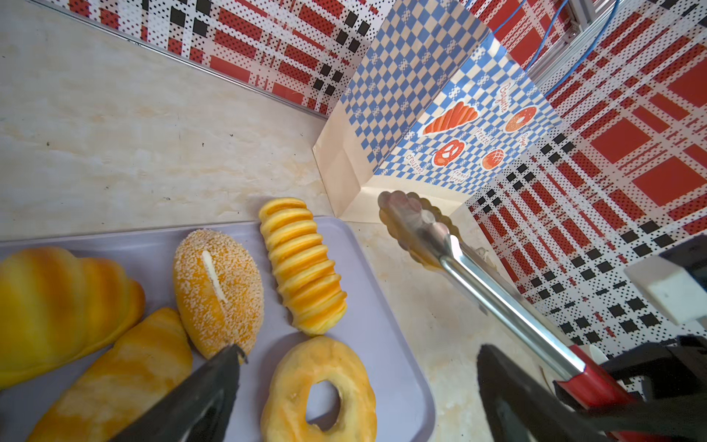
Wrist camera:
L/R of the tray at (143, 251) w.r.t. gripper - Left
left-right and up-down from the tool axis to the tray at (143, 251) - 18.7 centimeters left and 3.4 centimeters down
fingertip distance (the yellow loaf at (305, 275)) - 16.7 centimeters
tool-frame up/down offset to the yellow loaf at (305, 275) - 7.4 centimeters down
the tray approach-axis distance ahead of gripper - 12.5 centimeters
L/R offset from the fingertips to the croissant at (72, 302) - 16.0 centimeters left
